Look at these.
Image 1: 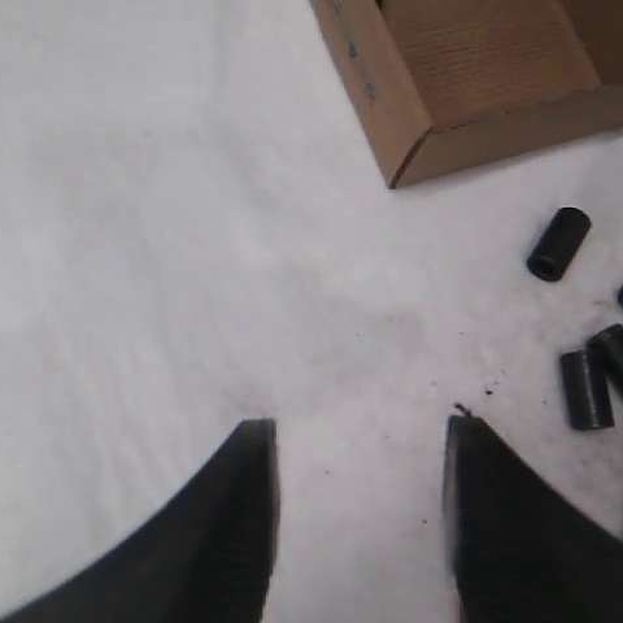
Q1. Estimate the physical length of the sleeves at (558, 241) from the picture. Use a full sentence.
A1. The overall length of the sleeves at (558, 241) works out to 3.8 cm.

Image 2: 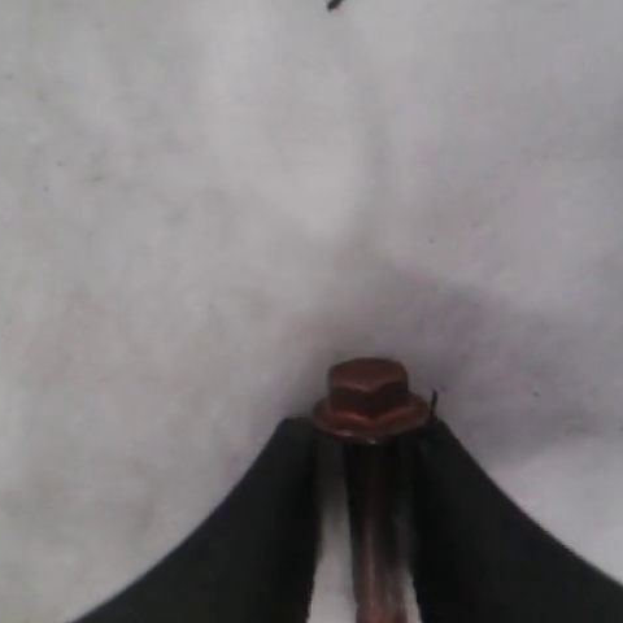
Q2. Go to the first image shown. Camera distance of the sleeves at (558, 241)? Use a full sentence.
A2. The distance between the lens and the sleeves at (558, 241) is 30.0 cm.

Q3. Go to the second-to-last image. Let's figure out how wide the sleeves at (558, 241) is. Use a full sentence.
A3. A gripper closing on the sleeves at (558, 241) needs an opening of about 1.8 cm.

